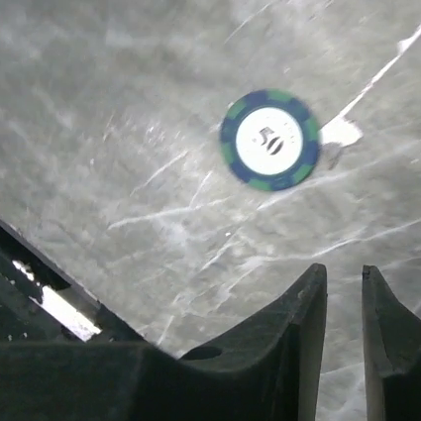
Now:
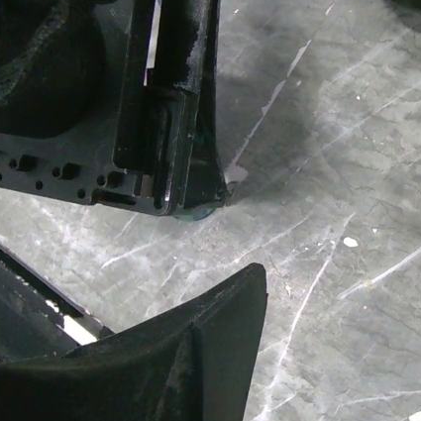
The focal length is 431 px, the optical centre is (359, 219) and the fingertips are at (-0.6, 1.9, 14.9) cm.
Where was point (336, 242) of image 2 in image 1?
out of view
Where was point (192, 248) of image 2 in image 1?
[256, 225]
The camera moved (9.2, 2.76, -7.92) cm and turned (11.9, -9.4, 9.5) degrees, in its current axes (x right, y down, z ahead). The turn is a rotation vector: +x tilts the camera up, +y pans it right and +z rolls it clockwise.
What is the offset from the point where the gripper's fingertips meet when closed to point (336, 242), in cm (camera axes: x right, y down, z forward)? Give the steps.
In image 1: out of view, so can't triangulate
Depth: about 24.6 cm
Right of the camera = (x - centre x) * depth / focal length = (336 - 359) * 24.6 / 431 = -1.3 cm
Down from the camera = (y - centre y) * depth / focal length = (242 - 219) * 24.6 / 431 = 1.3 cm
Offset = (right, down, depth) - fingertips = (-1.3, 1.3, 24.6) - (-0.6, 1.9, 14.9) = (-0.7, -0.6, 9.7) cm
Would closing now pinch that exact spot? no
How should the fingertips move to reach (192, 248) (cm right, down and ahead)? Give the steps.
In image 1: (256, 225)
Lens distortion: small
Without the rotation = (256, 225) rotated by (-11.9, 9.4, -9.5) degrees = (337, 326)
Shift in x = 337 - 192 = 145 px
Pixels from centre = 337 - 359 = -22 px
Depth = (focal length * move right - pixels from centre * move ahead) / shift = (431 * 9.2 - (-22) * (-7.92)) / 145 = (3965.2 - 174.24) / 145 = 3790.96 / 145 = 26.1 cm
Right of the camera = (x - centre x) * depth / focal length = (192 - 359) * 26.1 / 431 = -10.1 cm
Down from the camera = (y - centre y) * depth / focal length = (248 - 219) * 26.1 / 431 = 1.8 cm
Offset = (right, down, depth) - fingertips = (-10.1, 1.8, 26.1) - (-0.6, 1.9, 14.9) = (-9.5, -0.1, 11.2) cm
Would closing now pinch that exact spot? no
